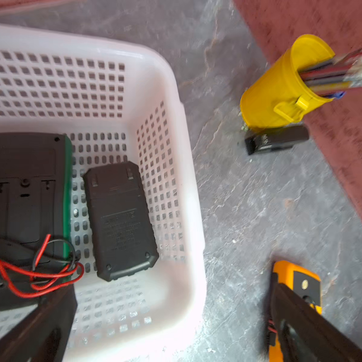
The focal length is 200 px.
What's the remaining forward stroke to the basket near (41, 40) in centimetres? About 15.8 cm.
Sideways adjustment for the basket near (41, 40) in centimetres? From here, 12.0 cm to the left.
Would the gripper still be short of the small black meter near (119, 219) after advancing 5 cm in the direction it points? Yes
How much further along its pointing direction must the tool tip go to reach the level of the green-edged multimeter near (22, 194) in centimetres? I'd say 12.1 cm.
